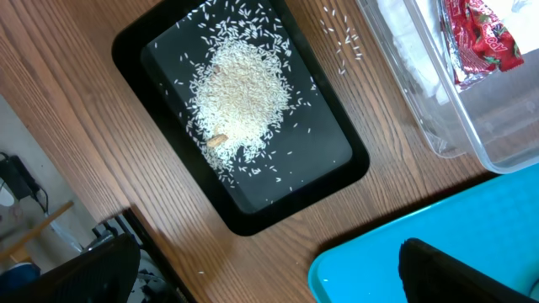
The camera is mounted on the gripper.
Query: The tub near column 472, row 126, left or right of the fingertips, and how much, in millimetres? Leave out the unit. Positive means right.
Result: 172
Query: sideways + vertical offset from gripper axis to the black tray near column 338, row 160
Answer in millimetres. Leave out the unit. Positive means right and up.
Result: [85, -88]
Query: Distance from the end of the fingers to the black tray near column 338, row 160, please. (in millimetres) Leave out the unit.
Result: 265
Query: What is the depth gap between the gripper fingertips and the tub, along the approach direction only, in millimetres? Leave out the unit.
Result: 147
